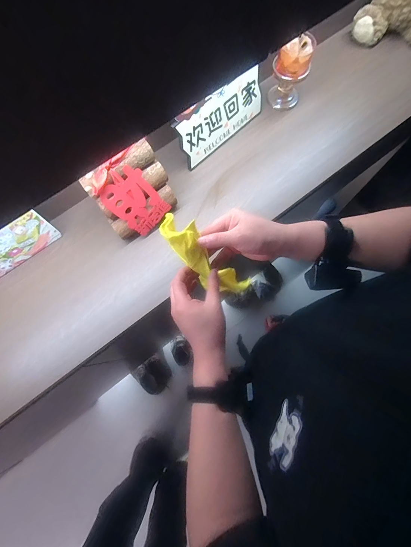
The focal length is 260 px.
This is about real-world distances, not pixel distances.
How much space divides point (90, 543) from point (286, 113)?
1.32 metres

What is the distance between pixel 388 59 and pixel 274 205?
20.86 inches

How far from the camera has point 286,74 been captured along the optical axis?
0.59 meters

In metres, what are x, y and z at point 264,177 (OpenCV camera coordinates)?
(0.143, -0.232, 0.640)

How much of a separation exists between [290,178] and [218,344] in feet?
1.52

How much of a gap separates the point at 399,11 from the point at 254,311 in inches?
46.29

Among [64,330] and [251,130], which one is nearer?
[64,330]

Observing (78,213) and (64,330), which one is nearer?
(64,330)

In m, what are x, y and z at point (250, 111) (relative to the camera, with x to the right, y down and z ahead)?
(0.110, -0.395, 0.642)

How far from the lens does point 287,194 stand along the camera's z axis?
62.2cm

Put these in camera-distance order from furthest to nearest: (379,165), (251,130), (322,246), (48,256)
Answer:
1. (379,165)
2. (251,130)
3. (48,256)
4. (322,246)

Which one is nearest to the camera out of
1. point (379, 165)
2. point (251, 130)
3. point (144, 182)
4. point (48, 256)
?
point (144, 182)

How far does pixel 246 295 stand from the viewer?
138.6 centimetres

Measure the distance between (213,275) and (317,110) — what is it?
568 millimetres

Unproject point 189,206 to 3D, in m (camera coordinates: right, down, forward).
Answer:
(-0.036, -0.154, 0.606)

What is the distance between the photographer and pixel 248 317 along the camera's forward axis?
4.678ft

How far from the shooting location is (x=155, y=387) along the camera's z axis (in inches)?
53.62

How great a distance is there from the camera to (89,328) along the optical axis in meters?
0.55

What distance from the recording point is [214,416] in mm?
341

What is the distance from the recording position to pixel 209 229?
382 millimetres

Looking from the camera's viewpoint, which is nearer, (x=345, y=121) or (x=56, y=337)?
(x=56, y=337)

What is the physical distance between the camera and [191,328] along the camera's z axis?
37.6 centimetres

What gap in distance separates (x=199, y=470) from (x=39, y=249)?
531 mm
